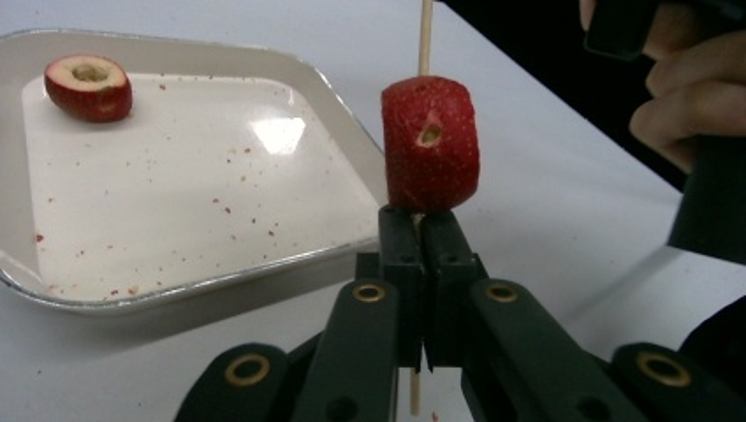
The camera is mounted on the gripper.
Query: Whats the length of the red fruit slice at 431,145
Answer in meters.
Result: 0.032 meters.
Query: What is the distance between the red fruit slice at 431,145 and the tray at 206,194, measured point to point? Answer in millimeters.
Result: 113 millimeters.
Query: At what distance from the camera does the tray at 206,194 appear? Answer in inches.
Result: 6.3 inches.
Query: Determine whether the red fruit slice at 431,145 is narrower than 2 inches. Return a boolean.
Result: True
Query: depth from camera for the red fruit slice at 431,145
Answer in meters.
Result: 0.083 meters.
